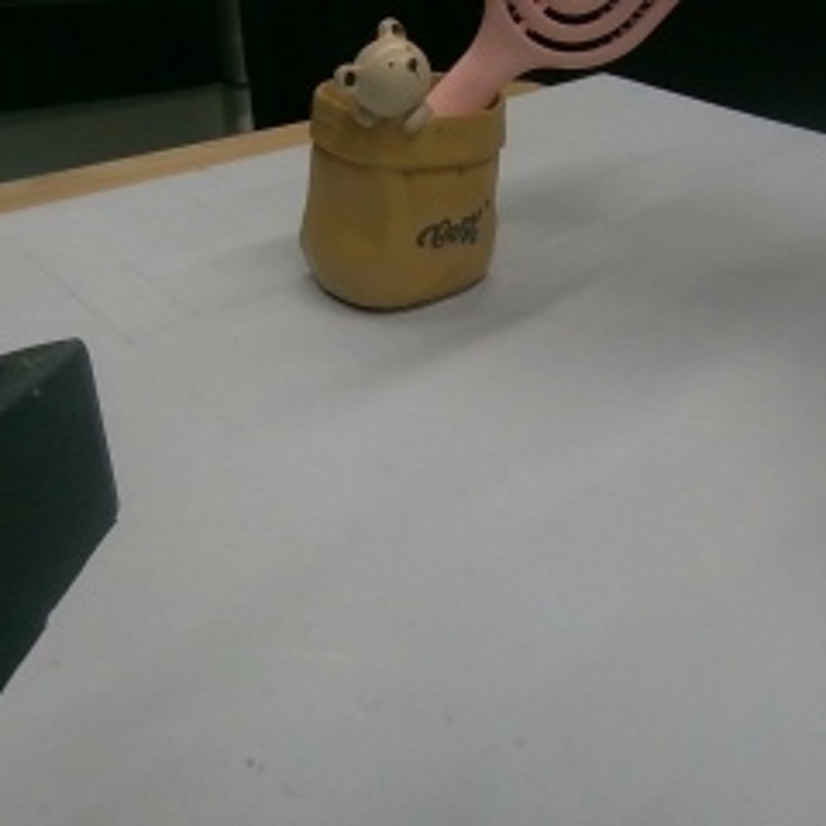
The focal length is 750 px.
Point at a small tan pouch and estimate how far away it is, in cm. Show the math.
Pixel: (400, 218)
Endpoints: (308, 190), (493, 208)
Apparent span = sqrt((493 - 308)^2 + (208 - 190)^2) = 186 px
Physical span ≈ 7.5 cm
Depth = focal length * physical span / apparent span = 750 * 7.5 / 186 = 30.2 cm
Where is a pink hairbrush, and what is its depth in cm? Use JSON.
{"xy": [538, 32], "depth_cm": 28.5}
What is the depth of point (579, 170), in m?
0.47
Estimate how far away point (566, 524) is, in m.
0.22
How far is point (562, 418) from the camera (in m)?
0.26
